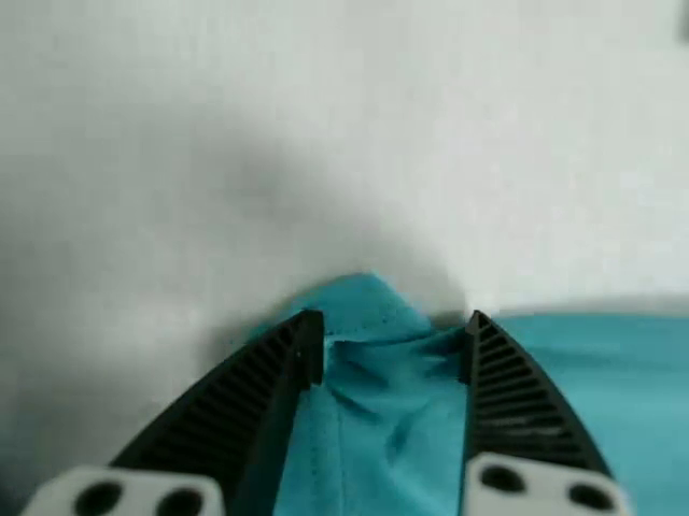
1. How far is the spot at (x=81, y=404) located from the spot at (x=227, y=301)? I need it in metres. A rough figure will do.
0.06 m
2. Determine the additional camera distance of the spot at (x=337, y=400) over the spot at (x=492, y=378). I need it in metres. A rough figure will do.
0.03 m
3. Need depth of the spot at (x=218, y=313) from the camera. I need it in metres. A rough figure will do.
0.13 m
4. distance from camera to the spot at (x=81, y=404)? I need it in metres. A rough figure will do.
0.14 m
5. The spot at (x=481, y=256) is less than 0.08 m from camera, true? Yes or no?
no
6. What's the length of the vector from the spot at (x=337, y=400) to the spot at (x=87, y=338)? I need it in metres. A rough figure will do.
0.07 m
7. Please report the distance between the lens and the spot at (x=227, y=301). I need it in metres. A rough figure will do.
0.13 m
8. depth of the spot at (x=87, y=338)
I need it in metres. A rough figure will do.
0.14 m
